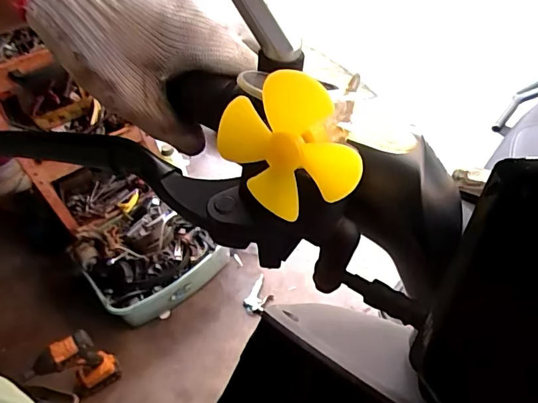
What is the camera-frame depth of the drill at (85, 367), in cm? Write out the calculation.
Edge pixels: (31, 392), (104, 351)
True span across the line of sight ≈ 22.6 cm
Apparent span = sqrt((104 - 31)^2 + (392 - 351)^2) = 84 px
Focal length ≈ 460 px
Depth = focal length * true span / apparent span = 460 * 22.6 / 84 = 123.8 cm
